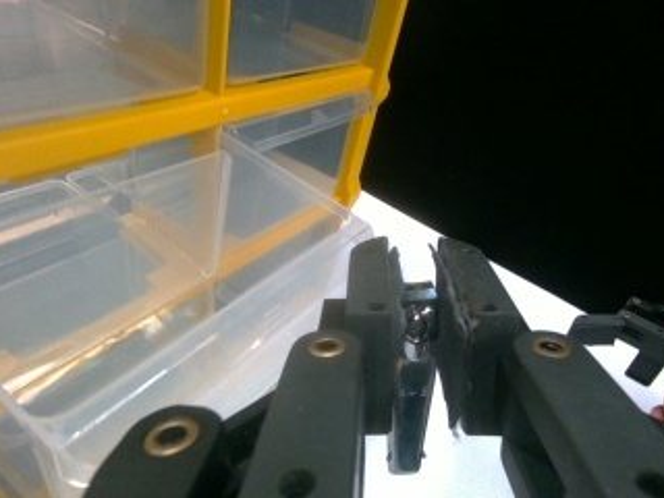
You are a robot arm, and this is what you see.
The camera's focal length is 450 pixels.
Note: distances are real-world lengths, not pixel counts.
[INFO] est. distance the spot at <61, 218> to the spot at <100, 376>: 90 millimeters
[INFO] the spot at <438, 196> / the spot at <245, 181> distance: 1143 millimeters
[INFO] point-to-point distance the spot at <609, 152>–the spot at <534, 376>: 1140 millimeters
